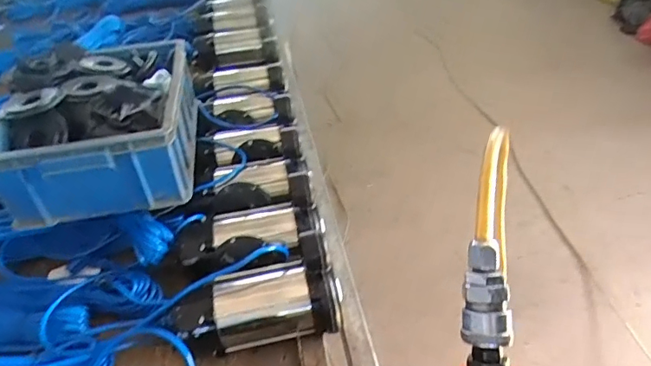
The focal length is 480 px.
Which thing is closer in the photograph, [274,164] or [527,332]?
[274,164]

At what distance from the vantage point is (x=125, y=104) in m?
0.82

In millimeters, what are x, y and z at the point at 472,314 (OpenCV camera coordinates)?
(71, 64, 233)

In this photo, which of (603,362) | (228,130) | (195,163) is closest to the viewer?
(195,163)

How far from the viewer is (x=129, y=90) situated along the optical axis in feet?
2.71

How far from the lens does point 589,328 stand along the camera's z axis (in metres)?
1.71

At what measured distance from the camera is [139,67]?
978mm

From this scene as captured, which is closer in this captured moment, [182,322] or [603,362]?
[182,322]

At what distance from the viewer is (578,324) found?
1.73 meters

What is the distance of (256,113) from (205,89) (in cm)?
19.4

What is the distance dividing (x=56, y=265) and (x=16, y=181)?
20.4 centimetres

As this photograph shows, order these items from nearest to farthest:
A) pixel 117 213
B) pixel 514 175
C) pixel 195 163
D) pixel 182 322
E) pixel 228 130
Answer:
1. pixel 182 322
2. pixel 117 213
3. pixel 195 163
4. pixel 228 130
5. pixel 514 175

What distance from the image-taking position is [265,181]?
2.961 ft

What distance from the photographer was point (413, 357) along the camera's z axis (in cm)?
158.0

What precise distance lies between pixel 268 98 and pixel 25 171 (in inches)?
20.86

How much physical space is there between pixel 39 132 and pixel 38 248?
0.22m

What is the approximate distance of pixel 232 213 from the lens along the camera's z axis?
2.703 feet

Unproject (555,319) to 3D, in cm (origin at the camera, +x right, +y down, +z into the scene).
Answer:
(83.6, 49.9, 175.7)

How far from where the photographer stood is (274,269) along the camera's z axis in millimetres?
728

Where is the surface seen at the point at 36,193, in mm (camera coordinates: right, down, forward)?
(-457, 17, 757)

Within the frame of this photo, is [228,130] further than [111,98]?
Yes

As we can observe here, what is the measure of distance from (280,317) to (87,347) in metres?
0.27

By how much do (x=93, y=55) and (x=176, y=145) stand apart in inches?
13.25
